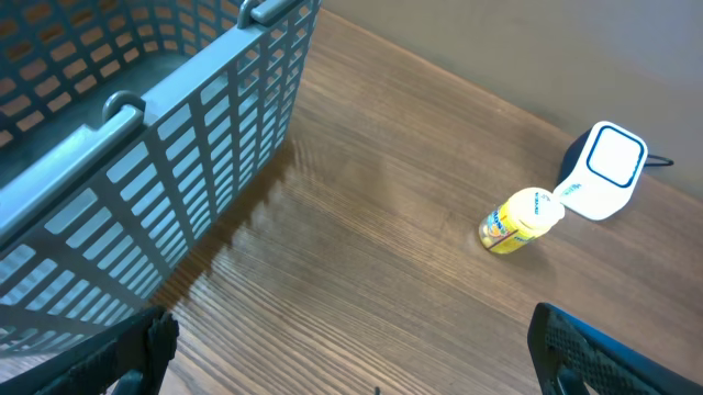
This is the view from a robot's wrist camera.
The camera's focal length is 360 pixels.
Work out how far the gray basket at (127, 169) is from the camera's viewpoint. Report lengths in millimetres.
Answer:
201 millimetres
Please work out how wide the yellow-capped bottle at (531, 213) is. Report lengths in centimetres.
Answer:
5 centimetres
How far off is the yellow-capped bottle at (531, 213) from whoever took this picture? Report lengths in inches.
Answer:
16 inches
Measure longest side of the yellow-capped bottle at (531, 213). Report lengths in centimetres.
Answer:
11 centimetres
